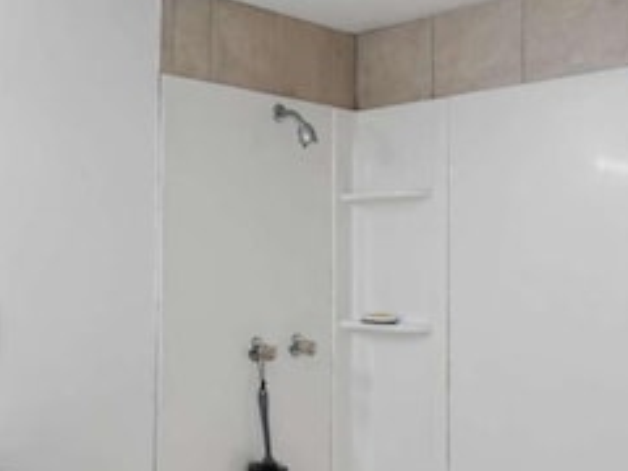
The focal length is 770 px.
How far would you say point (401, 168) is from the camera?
281 cm

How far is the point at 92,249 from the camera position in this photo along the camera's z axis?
200 centimetres

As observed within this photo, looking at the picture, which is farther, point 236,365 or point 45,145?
point 236,365

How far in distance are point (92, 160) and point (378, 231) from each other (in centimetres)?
117

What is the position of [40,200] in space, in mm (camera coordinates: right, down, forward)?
(-691, -93, 1872)

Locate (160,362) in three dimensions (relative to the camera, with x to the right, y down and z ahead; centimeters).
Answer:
(-44, 36, 216)

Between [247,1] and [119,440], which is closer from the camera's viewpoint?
[119,440]

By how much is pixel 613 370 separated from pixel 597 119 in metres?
0.70

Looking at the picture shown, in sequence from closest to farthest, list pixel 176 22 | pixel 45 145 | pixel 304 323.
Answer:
pixel 45 145
pixel 176 22
pixel 304 323

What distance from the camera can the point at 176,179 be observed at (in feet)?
7.33

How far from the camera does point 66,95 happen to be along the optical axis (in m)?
1.95

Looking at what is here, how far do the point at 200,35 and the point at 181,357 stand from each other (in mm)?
956

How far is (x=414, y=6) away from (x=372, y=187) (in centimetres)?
60

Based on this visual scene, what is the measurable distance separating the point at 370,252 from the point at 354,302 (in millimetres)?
183

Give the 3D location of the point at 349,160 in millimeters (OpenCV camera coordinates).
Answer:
(99, -259, 2875)

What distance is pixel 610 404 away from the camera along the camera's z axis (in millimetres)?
2369

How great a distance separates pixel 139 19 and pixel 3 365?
1.03 m

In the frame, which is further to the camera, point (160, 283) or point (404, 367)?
point (404, 367)

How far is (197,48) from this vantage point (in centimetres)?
232

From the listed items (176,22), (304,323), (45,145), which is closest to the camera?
(45,145)

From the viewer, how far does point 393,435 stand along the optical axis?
275cm

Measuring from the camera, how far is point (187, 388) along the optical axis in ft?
7.37

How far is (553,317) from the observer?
8.12 feet
